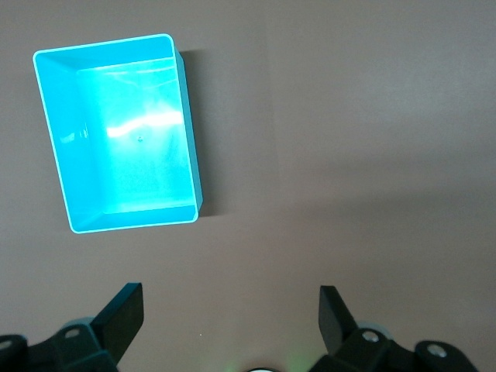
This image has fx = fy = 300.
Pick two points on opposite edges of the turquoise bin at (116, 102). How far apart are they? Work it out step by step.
Real span ~ 32.6 cm
Opposite edges: (105, 42), (131, 227)
Span in pixels = sqrt((131 - 105)**2 + (227 - 42)**2) = 187 px
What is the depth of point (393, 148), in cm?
60.7
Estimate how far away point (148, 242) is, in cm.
65.6
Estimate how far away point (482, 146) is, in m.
0.60
